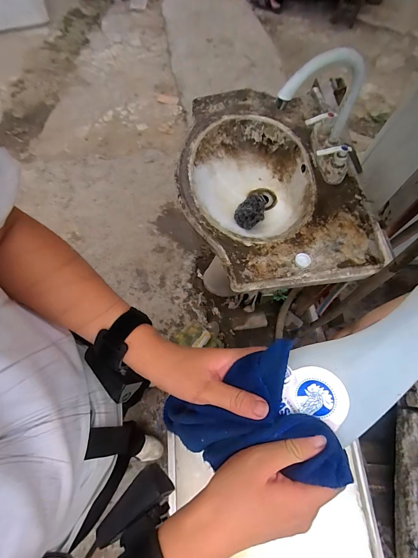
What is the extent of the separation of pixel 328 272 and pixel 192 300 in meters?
0.85

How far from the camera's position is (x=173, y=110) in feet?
6.91

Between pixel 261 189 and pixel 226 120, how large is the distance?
0.691ft

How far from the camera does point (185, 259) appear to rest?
58.46 inches

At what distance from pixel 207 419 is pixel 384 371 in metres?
0.15

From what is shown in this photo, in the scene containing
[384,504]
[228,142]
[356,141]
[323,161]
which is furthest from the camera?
[356,141]

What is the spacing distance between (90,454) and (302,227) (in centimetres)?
57.4

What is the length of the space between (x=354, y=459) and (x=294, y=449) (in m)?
0.57

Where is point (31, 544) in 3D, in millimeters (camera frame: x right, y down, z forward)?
(-137, 205, 214)

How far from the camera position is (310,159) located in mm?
721

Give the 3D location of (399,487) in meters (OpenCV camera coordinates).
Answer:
(0.710, 0.774, 1.053)

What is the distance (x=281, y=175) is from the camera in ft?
2.72

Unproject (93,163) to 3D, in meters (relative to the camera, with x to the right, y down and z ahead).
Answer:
(-0.774, -0.778, 1.925)

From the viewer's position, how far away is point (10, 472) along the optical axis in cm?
19.2

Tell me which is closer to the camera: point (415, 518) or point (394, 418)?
point (415, 518)

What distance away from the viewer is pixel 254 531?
0.695ft

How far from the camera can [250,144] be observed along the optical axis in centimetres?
83.4

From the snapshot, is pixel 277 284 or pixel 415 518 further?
pixel 415 518

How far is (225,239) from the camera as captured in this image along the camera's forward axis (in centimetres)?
65.6

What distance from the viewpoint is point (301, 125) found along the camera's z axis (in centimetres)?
77.0

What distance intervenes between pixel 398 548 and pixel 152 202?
183.2 centimetres

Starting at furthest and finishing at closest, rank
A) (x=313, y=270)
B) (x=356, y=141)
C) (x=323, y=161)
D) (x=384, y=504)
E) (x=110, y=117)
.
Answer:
(x=110, y=117) → (x=356, y=141) → (x=384, y=504) → (x=323, y=161) → (x=313, y=270)

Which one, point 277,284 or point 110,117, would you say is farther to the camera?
point 110,117
